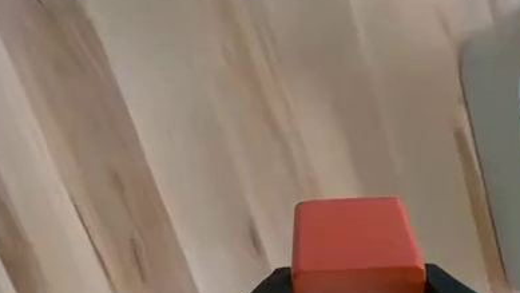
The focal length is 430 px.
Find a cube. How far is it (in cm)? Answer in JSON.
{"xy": [358, 277], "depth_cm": 9.4}
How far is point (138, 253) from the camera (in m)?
0.239
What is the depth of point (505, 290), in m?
0.298
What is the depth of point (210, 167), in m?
0.242
